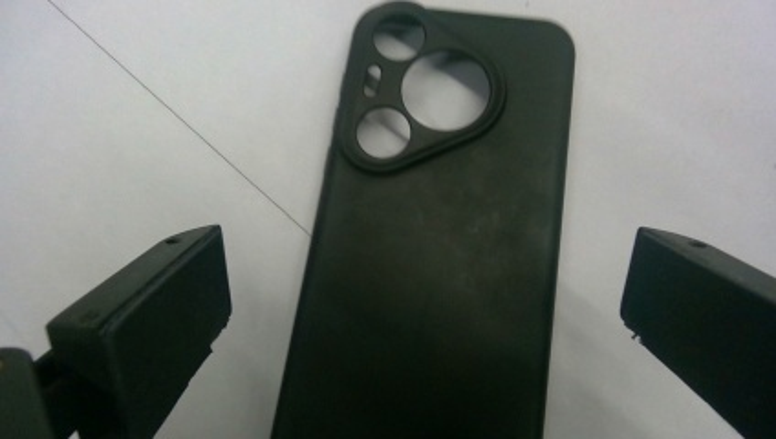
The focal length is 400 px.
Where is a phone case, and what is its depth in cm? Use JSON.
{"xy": [440, 255], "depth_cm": 12.5}
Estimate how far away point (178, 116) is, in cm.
14.7
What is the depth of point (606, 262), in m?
0.126
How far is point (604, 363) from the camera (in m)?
0.120
